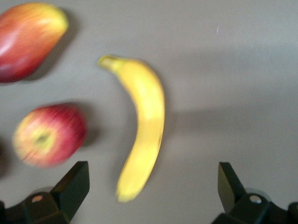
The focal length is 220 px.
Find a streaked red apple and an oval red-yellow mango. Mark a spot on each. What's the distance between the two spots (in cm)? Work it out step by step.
Streaked red apple: pixel (50, 135), depth: about 23.8 cm
Oval red-yellow mango: pixel (21, 39), depth: about 23.6 cm
Offset across the image: about 10.8 cm
Depth offset = 23.8 - 23.6 = 0.2 cm
Distance = sqrt(offset across the image^2 + depth offset^2) = sqrt(10.8^2 + 0.2^2) = 10.8 cm
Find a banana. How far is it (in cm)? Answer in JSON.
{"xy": [144, 122], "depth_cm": 27.0}
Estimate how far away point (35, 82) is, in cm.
29.3
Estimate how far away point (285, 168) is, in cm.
31.9
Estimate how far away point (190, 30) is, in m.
0.295
